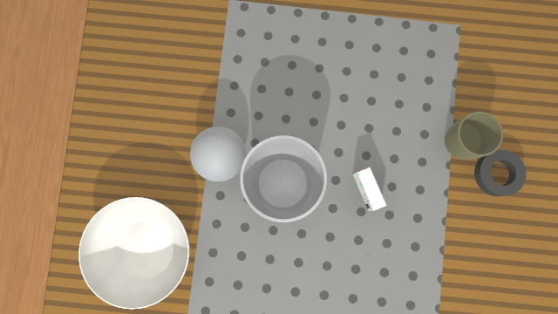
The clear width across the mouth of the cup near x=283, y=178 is 0.089 meters.
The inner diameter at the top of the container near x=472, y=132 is 0.049 meters.
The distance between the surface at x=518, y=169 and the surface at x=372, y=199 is 0.189 meters.
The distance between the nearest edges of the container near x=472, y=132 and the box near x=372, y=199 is 0.105 meters.
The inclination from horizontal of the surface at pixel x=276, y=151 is 80 deg.
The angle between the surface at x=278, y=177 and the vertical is 90 deg.
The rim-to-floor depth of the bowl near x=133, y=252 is 0.049 meters.
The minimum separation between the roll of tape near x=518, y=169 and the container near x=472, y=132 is 0.006 meters.
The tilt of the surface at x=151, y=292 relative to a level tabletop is 56 deg.
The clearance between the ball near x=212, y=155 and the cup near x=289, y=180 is 0.011 meters.
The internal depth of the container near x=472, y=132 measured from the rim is 0.053 meters.
